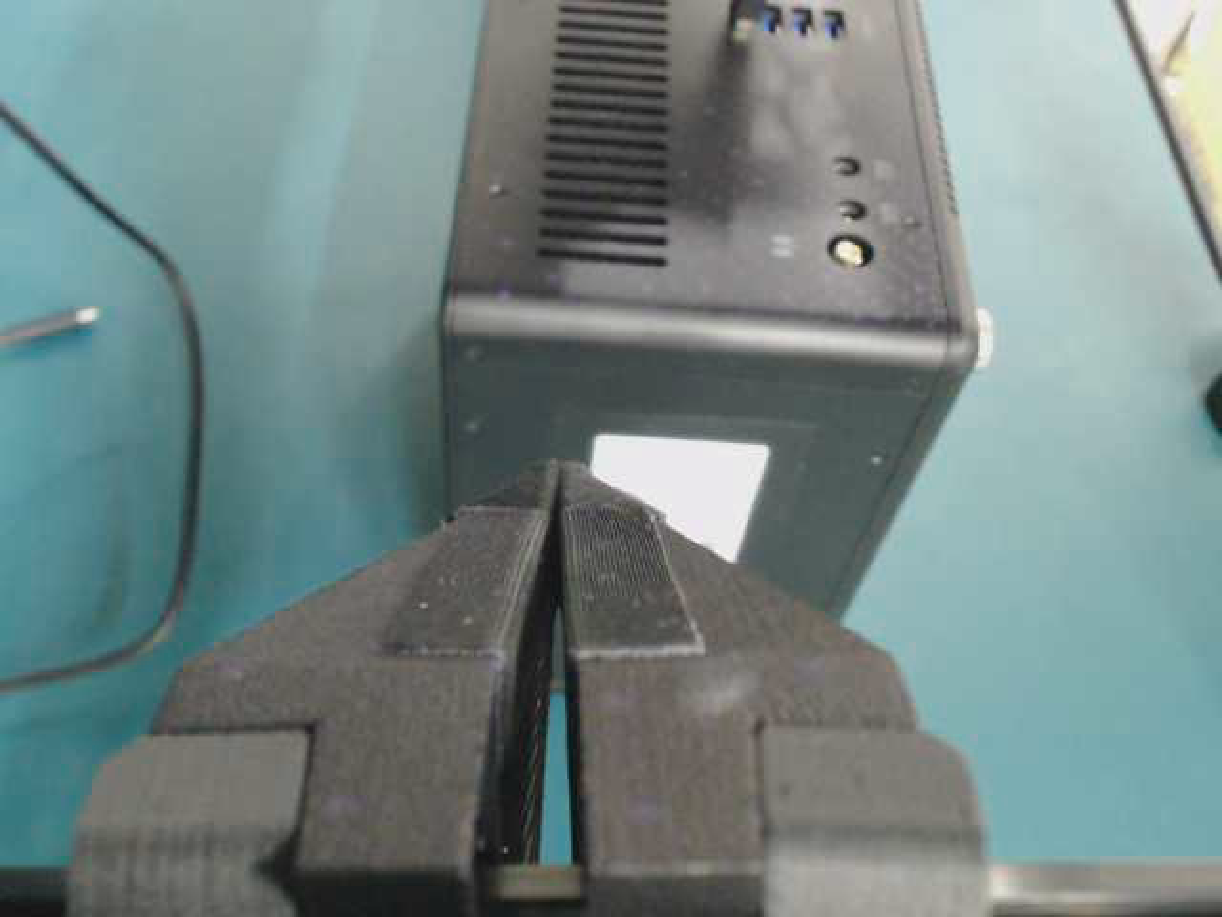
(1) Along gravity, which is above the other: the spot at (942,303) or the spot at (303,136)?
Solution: spot at (942,303)
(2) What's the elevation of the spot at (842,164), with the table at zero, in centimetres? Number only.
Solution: 19.8
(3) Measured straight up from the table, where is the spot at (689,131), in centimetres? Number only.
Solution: 19.8
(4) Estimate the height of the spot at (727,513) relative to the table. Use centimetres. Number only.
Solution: 12.8
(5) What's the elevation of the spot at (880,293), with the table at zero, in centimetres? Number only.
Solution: 19.8
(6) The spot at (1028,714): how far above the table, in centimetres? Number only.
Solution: 0.0
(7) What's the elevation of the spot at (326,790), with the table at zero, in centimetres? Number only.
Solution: 33.3
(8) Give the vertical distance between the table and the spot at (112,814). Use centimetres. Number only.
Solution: 33.3
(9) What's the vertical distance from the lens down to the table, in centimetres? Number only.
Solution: 39.9
